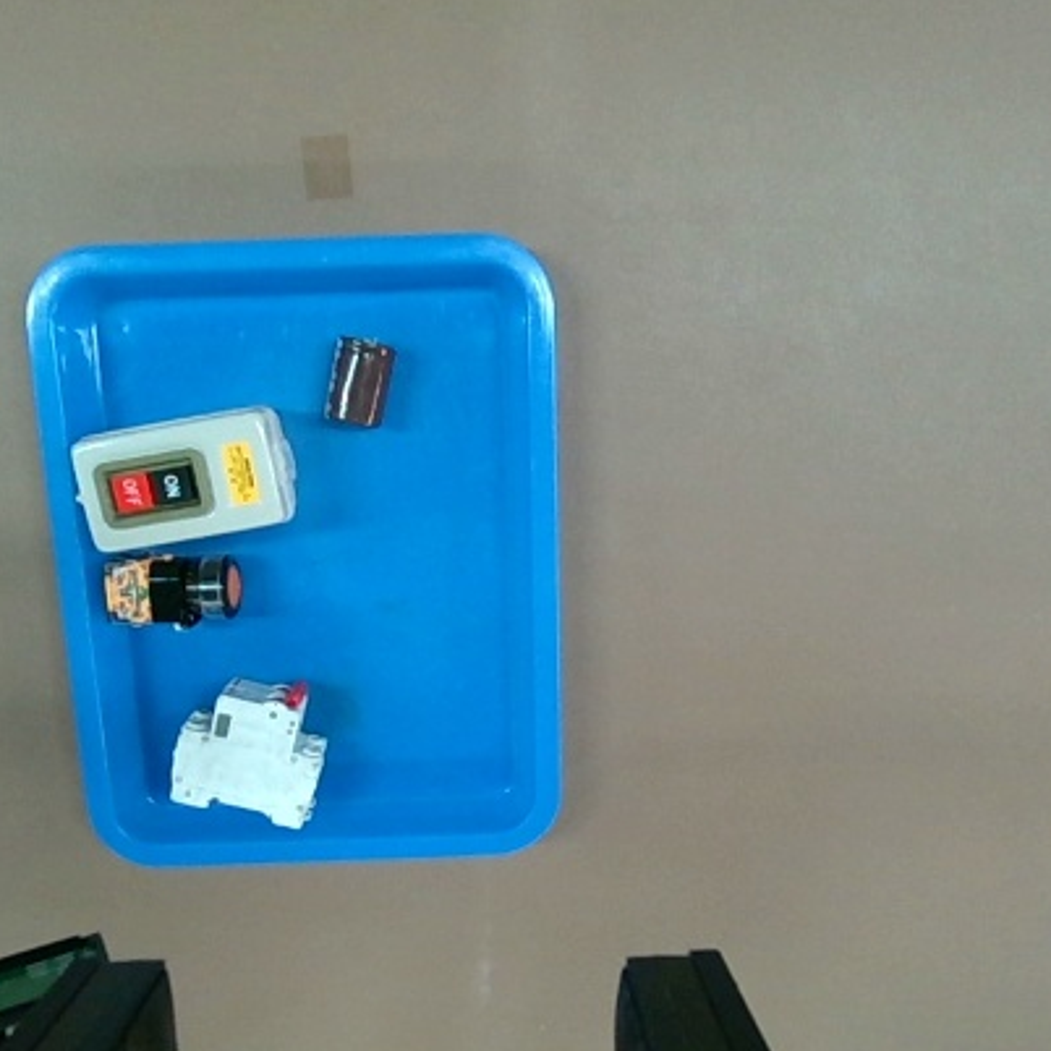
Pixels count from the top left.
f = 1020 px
estimated width of the blue tray (metres) ... 0.261
